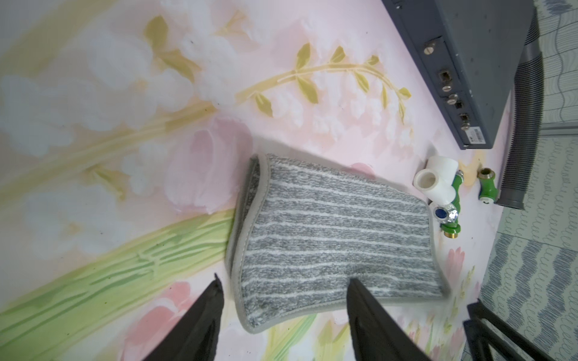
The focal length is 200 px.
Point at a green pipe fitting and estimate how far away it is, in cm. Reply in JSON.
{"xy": [486, 176], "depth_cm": 44.2}
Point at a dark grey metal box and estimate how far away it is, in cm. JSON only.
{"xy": [464, 38], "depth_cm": 25.5}
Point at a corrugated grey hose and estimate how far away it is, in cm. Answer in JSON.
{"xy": [514, 167], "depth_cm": 52.1}
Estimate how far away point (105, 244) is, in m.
0.128
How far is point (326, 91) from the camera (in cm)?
20.5
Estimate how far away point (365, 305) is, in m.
0.076
